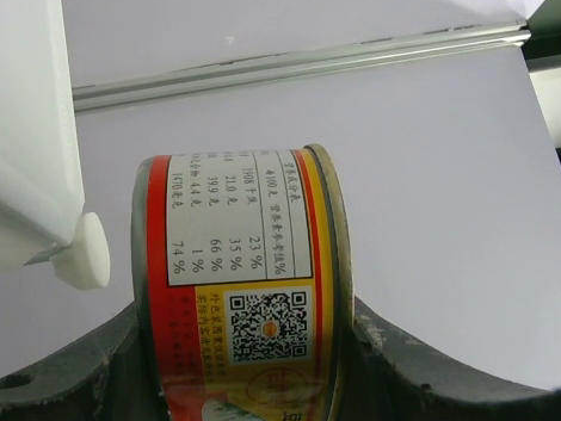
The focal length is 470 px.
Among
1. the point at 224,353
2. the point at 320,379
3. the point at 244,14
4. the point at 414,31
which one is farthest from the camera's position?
the point at 414,31

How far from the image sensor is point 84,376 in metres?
0.071

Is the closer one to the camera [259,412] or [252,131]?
[259,412]

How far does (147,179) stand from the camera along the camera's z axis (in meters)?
0.108

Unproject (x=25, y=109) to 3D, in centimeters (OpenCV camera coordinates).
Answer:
(-9.7, -3.9, 17.3)

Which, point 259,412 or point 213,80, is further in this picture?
point 213,80

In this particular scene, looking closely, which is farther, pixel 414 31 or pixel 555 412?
pixel 414 31

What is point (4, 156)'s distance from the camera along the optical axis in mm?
144

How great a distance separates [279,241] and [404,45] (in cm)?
74.0

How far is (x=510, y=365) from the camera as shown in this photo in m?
0.669

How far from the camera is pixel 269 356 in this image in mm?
100

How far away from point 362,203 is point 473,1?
373 millimetres

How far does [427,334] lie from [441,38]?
0.469 meters

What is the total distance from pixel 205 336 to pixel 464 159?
0.728 metres

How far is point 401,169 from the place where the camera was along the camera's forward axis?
0.732 meters

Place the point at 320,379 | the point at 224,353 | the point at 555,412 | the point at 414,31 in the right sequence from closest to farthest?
1. the point at 555,412
2. the point at 320,379
3. the point at 224,353
4. the point at 414,31

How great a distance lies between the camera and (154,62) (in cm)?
68.9

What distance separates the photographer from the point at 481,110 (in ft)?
2.553

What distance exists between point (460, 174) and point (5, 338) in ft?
2.300

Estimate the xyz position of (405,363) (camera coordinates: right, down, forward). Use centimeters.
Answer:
(2.2, 2.7, 8.2)

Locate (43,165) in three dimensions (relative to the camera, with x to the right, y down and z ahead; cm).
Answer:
(-9.2, -1.8, 17.7)

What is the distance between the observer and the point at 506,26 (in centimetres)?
80.0

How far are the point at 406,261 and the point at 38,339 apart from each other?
527 millimetres
